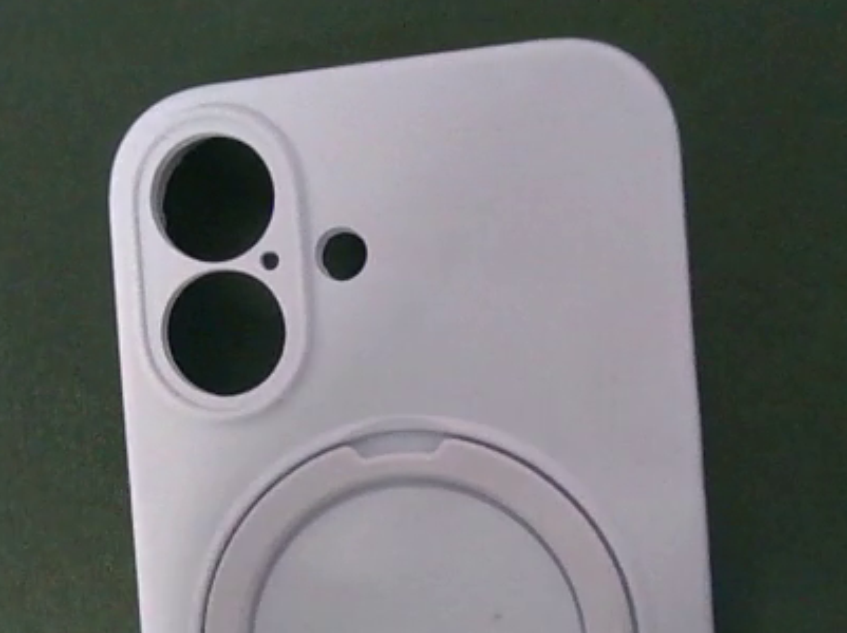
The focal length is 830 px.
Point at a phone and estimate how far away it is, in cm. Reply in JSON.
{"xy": [406, 349], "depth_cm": 10.7}
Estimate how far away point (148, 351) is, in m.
0.111
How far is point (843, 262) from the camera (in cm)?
11.2
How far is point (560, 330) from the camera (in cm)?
10.5
